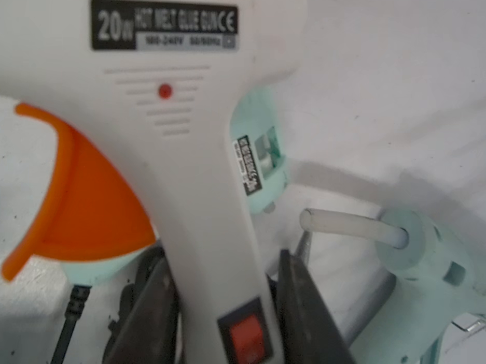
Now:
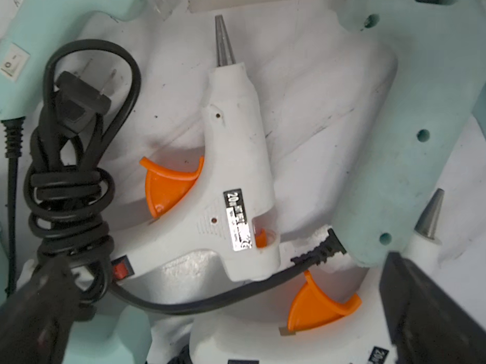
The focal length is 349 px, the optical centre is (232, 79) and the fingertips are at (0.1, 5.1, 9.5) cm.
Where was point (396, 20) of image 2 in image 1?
[424, 284]
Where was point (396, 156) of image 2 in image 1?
out of view
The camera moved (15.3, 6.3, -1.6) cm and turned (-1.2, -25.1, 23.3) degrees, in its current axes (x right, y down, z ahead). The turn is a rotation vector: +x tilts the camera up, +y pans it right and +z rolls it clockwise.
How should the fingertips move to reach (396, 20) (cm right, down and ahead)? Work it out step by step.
Same point in image 1: (424, 284)
Lens distortion: small
With the camera's turn undone = (424, 284) rotated by (1.2, 25.1, -23.3) degrees = (828, 202)
Shift in x = 828 − 396 = 432 px
Pixels from centre = 828 − 232 = 596 px
Depth = (focal length × move right − pixels from centre × move ahead) ÷ shift = (349 × 15.3 − 596 × (-1.6)) ÷ 432 = (5339.7 − (-953.6)) ÷ 432 = 6293.3 ÷ 432 = 14.6 cm
Right of the camera ≈ 6.9 cm
Down from the camera ≈ -2.3 cm
Offset = (right, down, depth) − fingertips = (6.9, -2.3, 14.6) − (0.1, 5.1, 9.5) = (6.8, -7.4, 5.1) cm
Between the fingers? no
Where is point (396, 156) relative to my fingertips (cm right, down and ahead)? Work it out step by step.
Same point in image 1: out of view, so can't triangulate
Depth by eye ≈ 15.8 cm
Right of the camera ≈ 7.4 cm
Down from the camera ≈ 3.3 cm
Offset = (right, down, depth) − fingertips = (7.4, 3.3, 15.8) − (0.1, 5.1, 9.5) = (7.3, -1.8, 6.3) cm
Between the fingers? no
